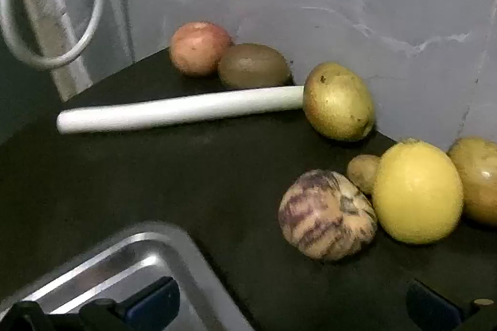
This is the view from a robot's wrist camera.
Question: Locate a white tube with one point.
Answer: (179, 111)

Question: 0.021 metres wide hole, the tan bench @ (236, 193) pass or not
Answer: tan bench not visible

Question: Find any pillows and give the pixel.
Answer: no pillows visible

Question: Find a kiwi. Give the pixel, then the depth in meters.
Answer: (255, 66), 0.292 metres

